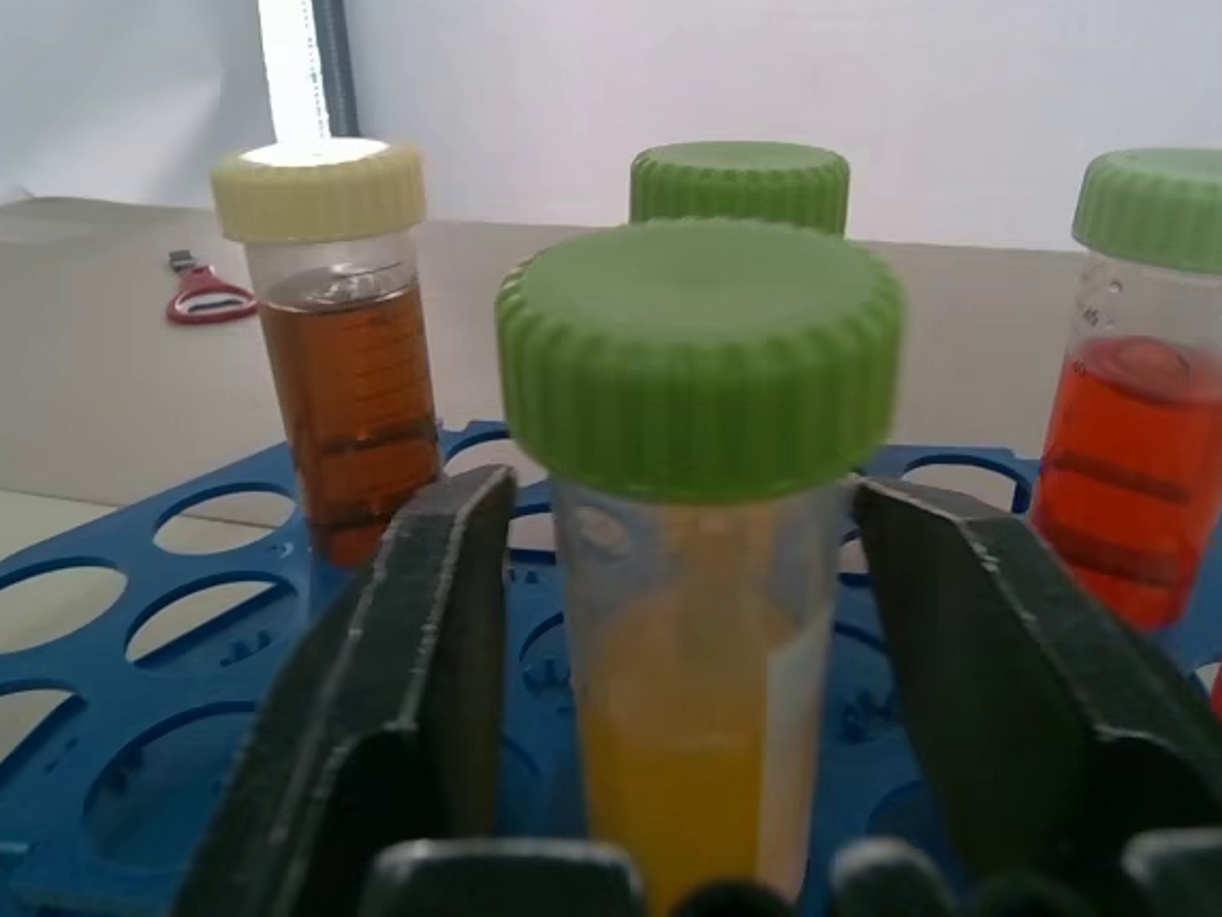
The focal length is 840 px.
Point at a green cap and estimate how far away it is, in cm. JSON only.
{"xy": [695, 360], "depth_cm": 6.3}
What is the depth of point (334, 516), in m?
0.164
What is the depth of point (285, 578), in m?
0.163
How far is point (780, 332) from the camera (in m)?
0.066
